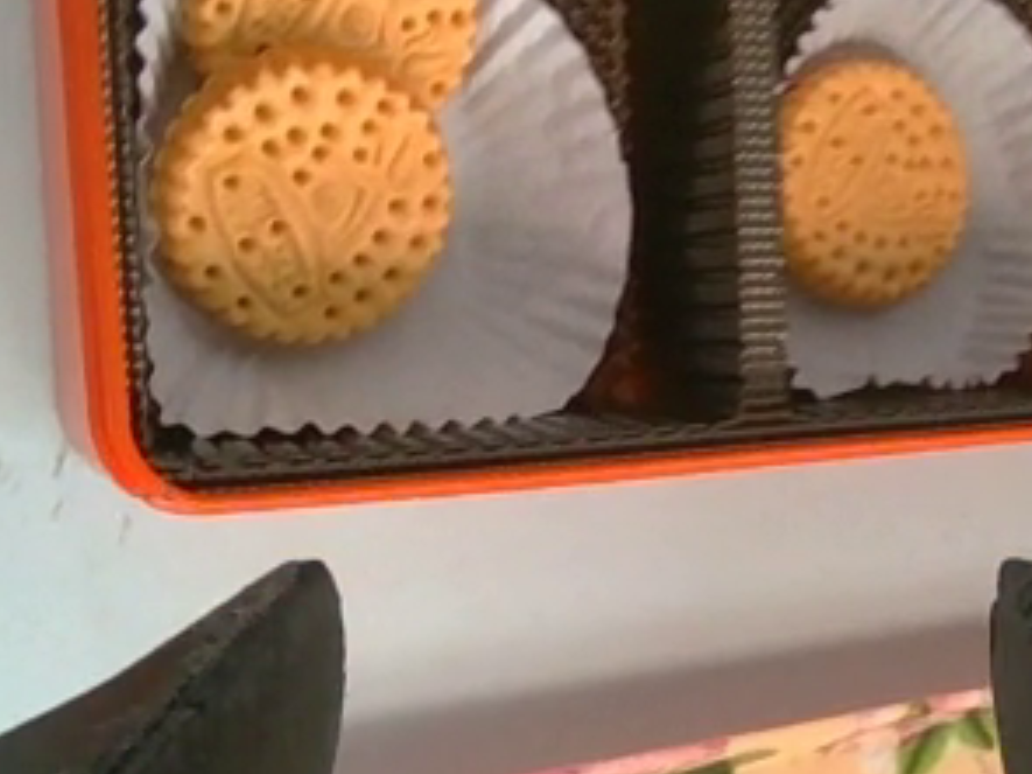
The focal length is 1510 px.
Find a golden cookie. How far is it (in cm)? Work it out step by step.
Position in the image: (295, 190)
Endpoints: (234, 332), (366, 68)
Size in the image = √((366 - 234)² + (332 - 68)²) = 295 px
Actual size ≈ 4.7 cm
Depth = focal length · actual size / size in the image = 1510 · 4.7 / 295 = 24.1 cm
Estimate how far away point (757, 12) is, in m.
0.254
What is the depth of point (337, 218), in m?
0.243
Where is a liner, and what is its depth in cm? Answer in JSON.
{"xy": [953, 330], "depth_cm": 30.3}
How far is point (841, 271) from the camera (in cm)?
29.5
